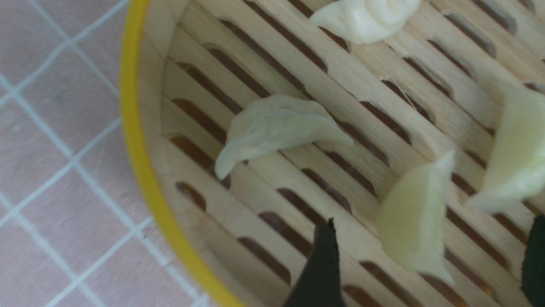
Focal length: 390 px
Relative to the camera, the surface at x=440, y=111 sits at a depth of 0.188 m.
From the surface at x=522, y=157 to the surface at x=376, y=125 it is 0.067 m.
The distance separating the surface at x=440, y=111 and the surface at x=106, y=152 is roughly 0.177 m.
The distance from the camera to the surface at x=380, y=219 comes out to 0.183 m.
